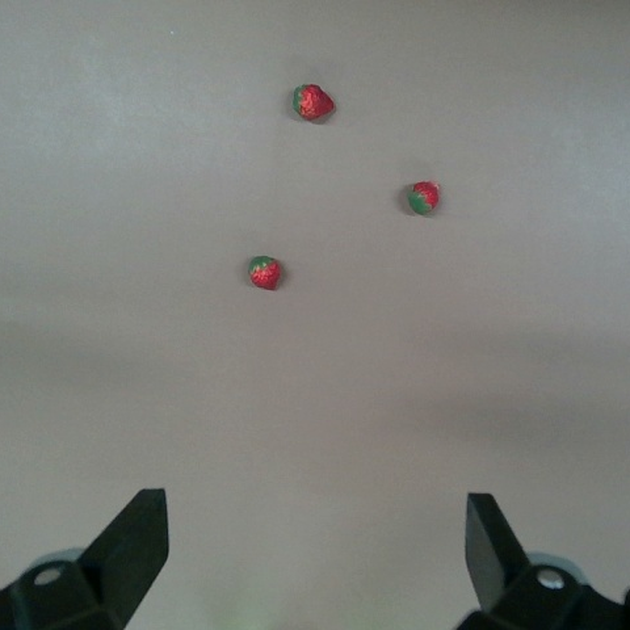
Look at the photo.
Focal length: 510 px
Q1. what is distance of the strawberry seen at (313, 104) to the camera
A1. Somewhere near 49.1 cm.

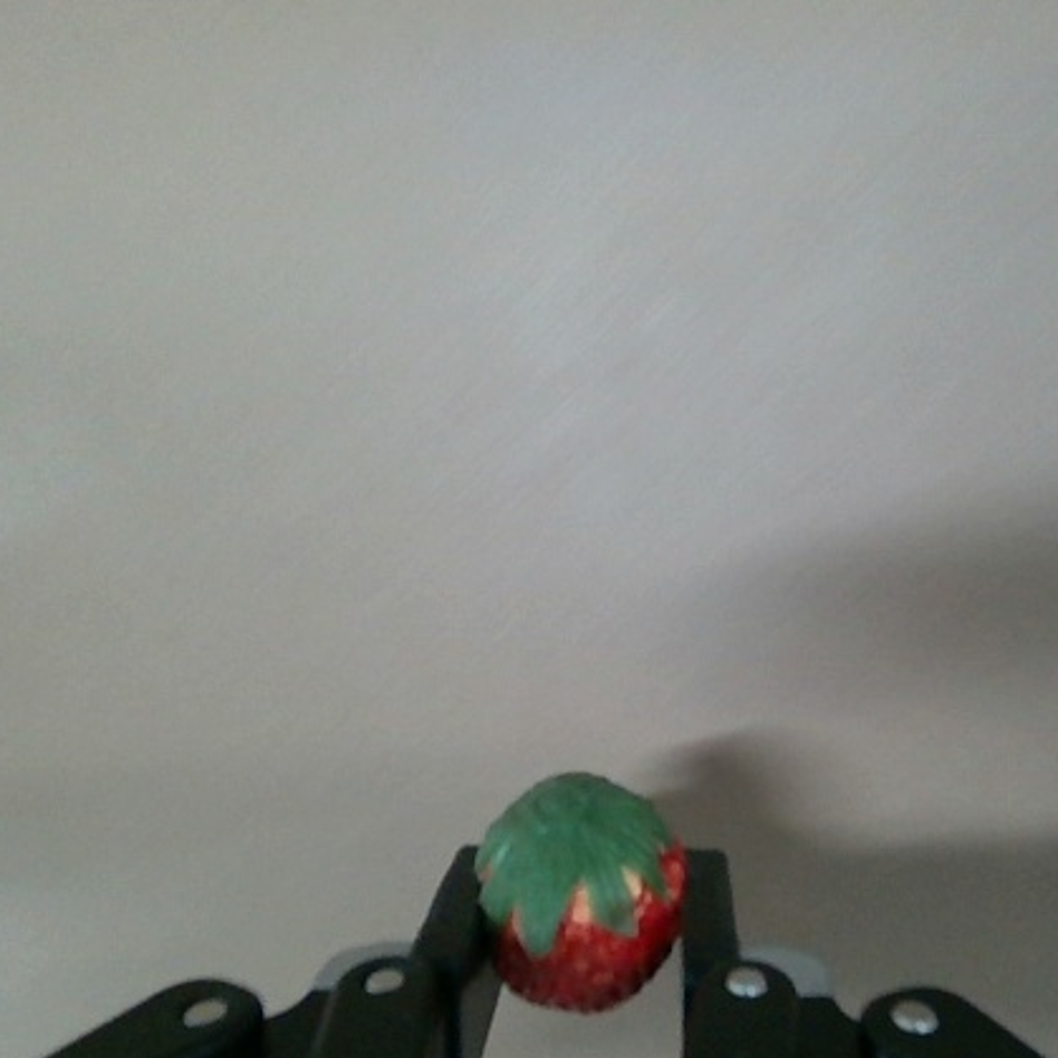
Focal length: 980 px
Q2. what is distance of the strawberry seen at (584, 869) to the camera
A2. Somewhere near 13.3 cm.

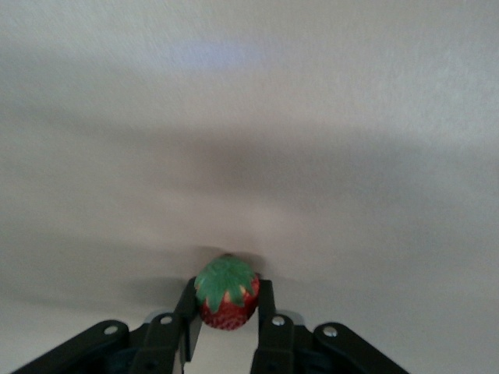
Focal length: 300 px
Q3. what is distance of the strawberry seen at (228, 284) to the camera
A3. Somewhere near 13.6 cm.

